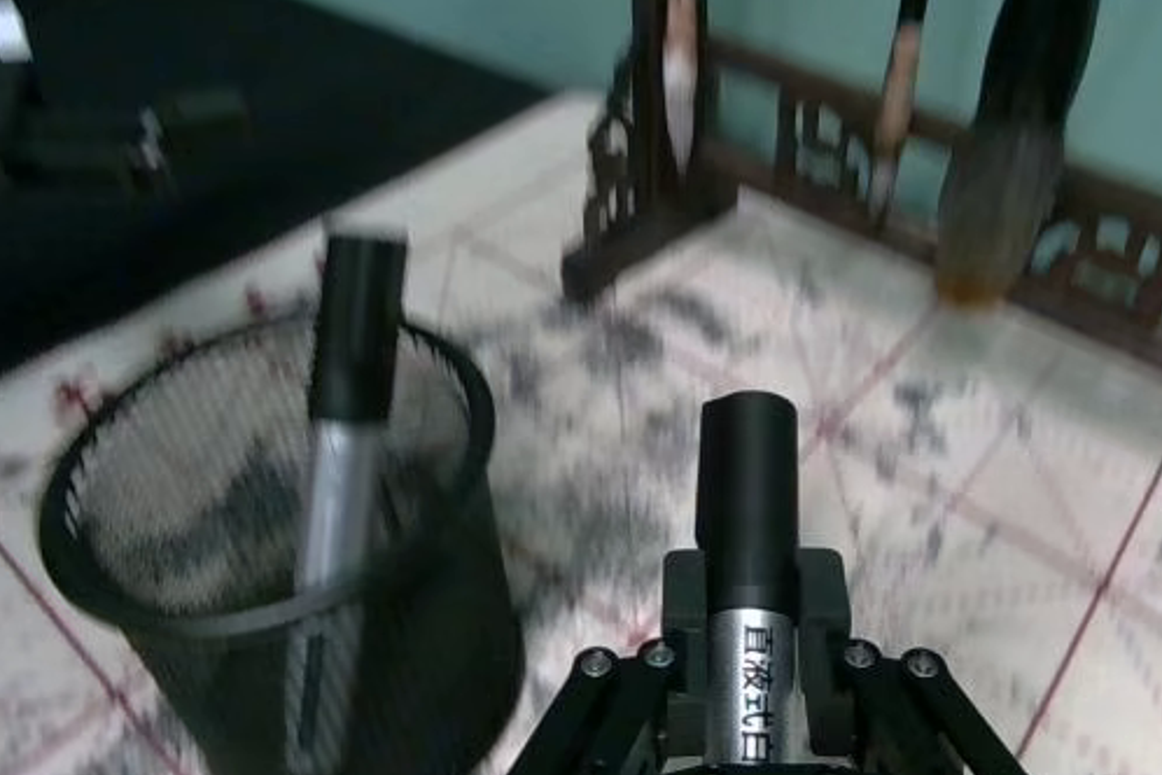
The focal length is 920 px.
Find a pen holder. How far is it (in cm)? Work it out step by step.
Position in the image: (171, 503)
Edge pixels: (173, 360), (486, 750)
Apparent size = √((486 − 173)² + (750 − 360)²) = 500 px
Physical size ≈ 12.2 cm
Distance = focal length × physical size / apparent size = 920 × 12.2 / 500 = 22.4 cm
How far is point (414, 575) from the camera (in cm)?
17.8
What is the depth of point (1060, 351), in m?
0.357
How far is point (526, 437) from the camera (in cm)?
32.1
